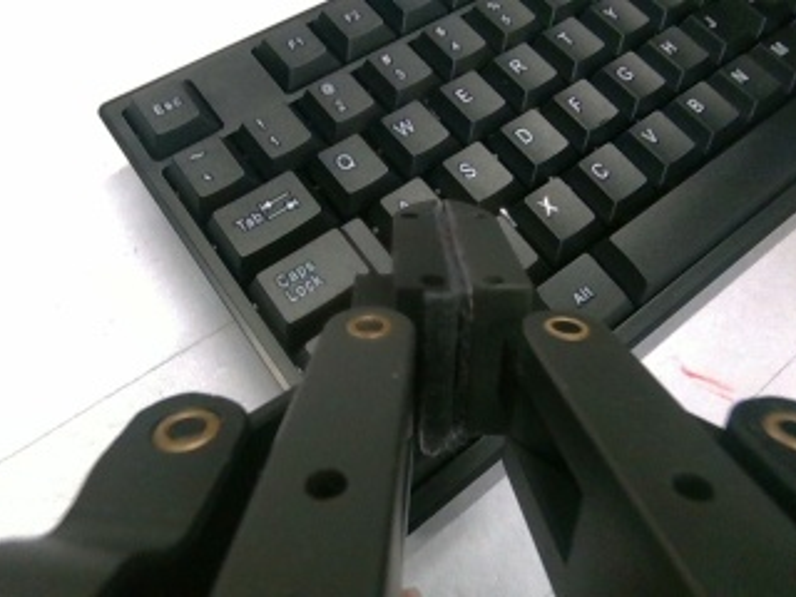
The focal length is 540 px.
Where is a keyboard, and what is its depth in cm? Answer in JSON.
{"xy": [640, 123], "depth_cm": 14.0}
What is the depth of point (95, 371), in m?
0.125
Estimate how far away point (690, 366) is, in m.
0.133
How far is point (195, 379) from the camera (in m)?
0.126
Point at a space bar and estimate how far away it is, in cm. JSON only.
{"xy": [662, 242], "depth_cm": 12.7}
